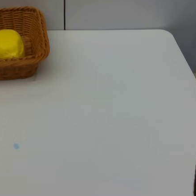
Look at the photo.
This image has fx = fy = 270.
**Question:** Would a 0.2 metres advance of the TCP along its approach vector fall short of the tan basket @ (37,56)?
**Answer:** Yes.

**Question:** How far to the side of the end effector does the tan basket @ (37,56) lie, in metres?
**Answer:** 0.088 metres left.

